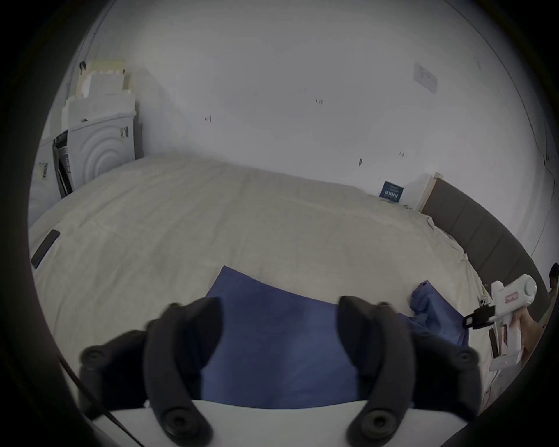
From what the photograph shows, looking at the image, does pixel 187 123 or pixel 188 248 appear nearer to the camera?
pixel 188 248

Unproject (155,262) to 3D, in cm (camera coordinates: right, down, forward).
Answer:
(-24.8, 7.7, 26.3)

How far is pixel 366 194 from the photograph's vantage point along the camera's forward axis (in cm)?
89.8

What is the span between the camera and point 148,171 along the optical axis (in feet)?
1.99

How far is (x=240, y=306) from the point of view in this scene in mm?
242

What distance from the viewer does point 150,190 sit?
0.47 m

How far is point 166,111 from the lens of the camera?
2.585 ft

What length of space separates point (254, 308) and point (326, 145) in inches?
36.47

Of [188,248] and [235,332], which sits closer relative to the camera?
[235,332]

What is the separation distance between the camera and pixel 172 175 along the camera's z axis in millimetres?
612

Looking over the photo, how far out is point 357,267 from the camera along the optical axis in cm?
37.1

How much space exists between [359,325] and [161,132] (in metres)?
1.40

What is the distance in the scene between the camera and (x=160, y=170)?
0.64m

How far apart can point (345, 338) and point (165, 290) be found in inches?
11.14

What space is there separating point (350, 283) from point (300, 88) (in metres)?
0.96

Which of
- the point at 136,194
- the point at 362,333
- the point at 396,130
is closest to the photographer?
the point at 362,333

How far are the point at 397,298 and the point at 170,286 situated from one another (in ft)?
1.58

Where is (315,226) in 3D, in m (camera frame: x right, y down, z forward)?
(0.107, 0.008, 0.488)

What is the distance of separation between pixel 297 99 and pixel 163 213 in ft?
2.84

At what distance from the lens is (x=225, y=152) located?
0.95 metres

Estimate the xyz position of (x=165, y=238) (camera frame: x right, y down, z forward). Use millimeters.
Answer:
(-263, 32, 320)

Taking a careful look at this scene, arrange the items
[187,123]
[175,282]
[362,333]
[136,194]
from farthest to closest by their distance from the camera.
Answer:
[187,123] → [136,194] → [175,282] → [362,333]
